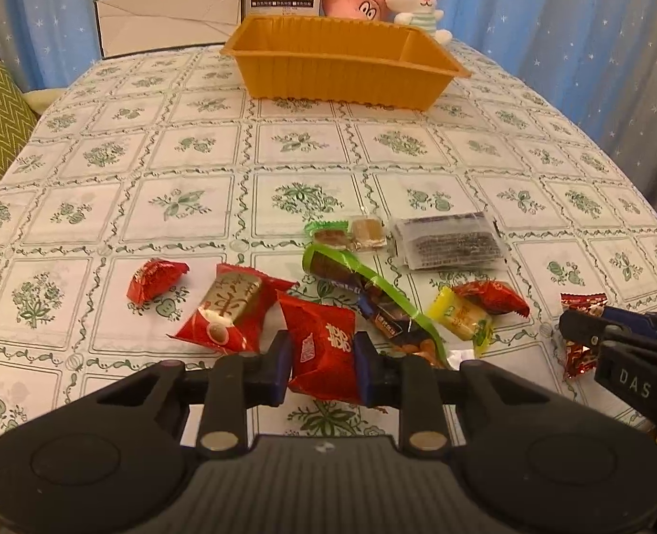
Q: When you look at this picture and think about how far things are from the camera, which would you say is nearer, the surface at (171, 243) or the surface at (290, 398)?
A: the surface at (290, 398)
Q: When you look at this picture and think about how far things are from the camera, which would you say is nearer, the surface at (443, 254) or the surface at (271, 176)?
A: the surface at (443, 254)
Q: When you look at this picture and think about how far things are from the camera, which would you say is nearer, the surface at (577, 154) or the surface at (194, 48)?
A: the surface at (577, 154)
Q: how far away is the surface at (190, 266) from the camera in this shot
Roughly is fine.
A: about 23 cm
